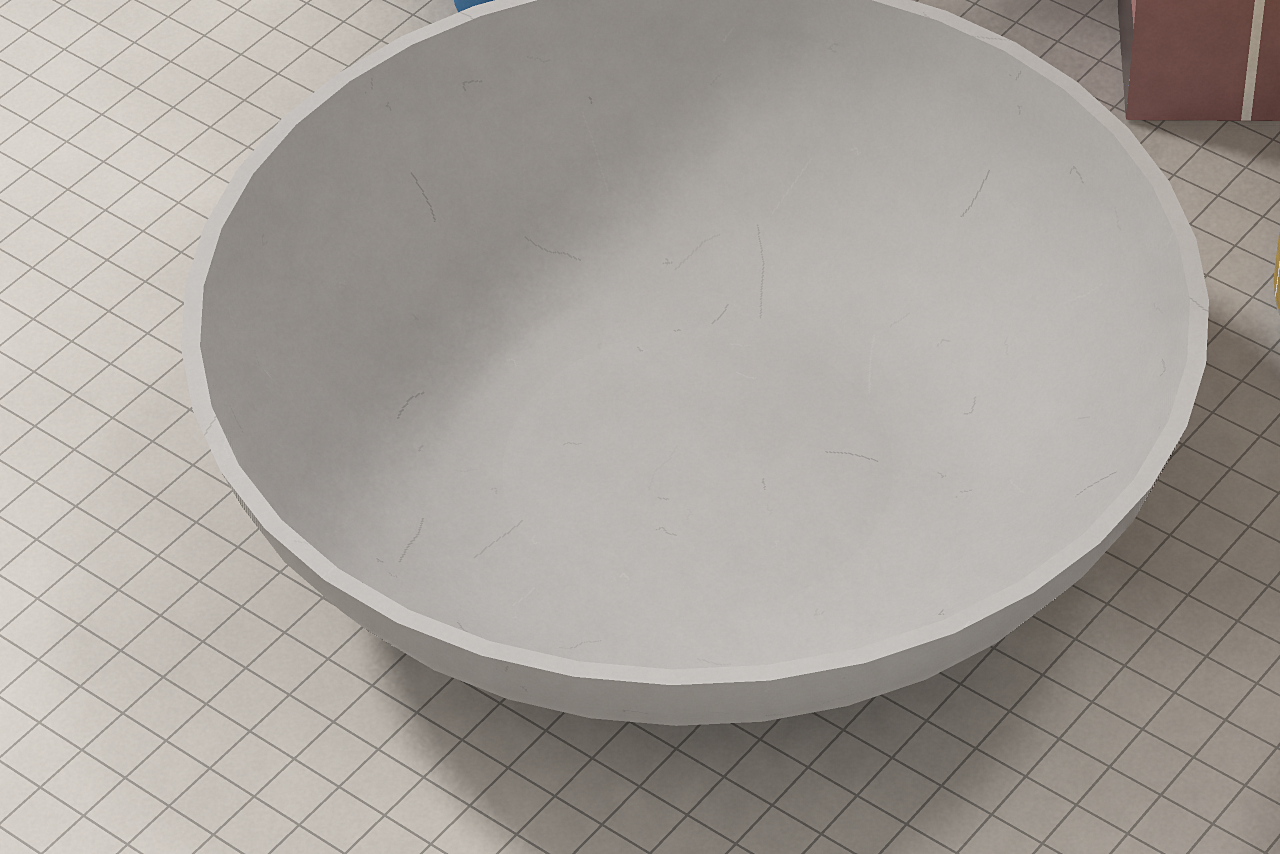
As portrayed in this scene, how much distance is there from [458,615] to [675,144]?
0.357ft

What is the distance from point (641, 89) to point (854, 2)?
0.135ft

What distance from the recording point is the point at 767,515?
0.625m

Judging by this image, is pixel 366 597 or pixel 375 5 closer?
pixel 366 597

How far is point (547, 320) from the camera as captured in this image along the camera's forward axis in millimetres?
657

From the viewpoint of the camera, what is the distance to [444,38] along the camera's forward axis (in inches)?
25.66

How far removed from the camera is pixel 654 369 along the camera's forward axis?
2.130 feet

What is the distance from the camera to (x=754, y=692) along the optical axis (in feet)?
1.807

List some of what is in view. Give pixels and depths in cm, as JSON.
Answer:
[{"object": "bowl", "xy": [695, 347], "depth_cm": 65.3}]

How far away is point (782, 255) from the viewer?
2.175 feet

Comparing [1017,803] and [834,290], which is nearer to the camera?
[1017,803]

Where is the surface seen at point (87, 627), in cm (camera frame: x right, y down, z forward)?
(-9.0, 3.3, 61.7)

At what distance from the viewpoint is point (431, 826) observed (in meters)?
0.586

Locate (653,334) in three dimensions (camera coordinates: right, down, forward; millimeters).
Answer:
(2, -16, 655)

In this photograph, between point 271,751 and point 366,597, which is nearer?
point 366,597

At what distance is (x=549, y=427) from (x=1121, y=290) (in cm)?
9.9

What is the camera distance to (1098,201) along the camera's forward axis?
63.3 cm

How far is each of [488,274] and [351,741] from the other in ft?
0.323
